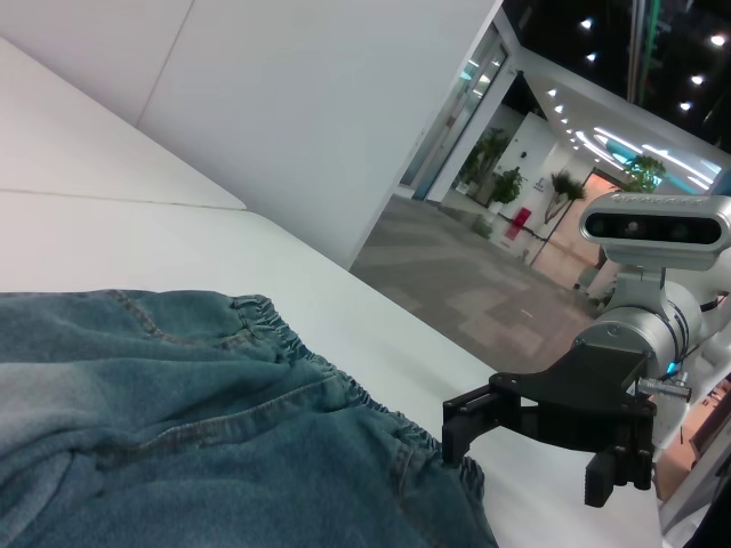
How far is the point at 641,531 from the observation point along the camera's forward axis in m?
0.590

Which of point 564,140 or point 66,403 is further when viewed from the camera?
point 564,140

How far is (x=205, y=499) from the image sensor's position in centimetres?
32.3

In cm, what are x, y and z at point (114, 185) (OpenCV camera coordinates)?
(-25.0, -9.5, 71.9)

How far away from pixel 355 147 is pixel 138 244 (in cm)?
41.6

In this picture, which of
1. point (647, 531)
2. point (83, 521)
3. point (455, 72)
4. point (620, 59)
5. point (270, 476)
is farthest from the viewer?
point (620, 59)

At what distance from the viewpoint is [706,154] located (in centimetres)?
527.7

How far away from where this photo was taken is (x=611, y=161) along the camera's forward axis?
551.1 cm

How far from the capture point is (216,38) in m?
1.002

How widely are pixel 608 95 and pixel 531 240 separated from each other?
1259mm

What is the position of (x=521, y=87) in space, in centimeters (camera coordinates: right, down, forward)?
(132.6, -155.4, 568.9)

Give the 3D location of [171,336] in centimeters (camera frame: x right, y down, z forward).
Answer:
(-12.0, 3.7, 44.9)

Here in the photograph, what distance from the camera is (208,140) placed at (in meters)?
1.013

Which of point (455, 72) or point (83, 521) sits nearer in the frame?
point (83, 521)

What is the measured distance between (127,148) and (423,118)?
0.379 metres

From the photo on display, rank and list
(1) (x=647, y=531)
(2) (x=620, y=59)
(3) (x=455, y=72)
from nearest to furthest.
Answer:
(1) (x=647, y=531) → (3) (x=455, y=72) → (2) (x=620, y=59)

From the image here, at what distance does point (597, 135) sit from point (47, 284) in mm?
5610

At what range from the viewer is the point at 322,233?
0.963 meters

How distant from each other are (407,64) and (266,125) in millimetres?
214

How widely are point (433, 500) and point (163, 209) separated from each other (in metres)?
0.447

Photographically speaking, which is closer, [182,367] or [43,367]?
[43,367]

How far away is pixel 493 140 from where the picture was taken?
579.0 cm

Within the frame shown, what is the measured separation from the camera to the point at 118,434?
1.010 ft
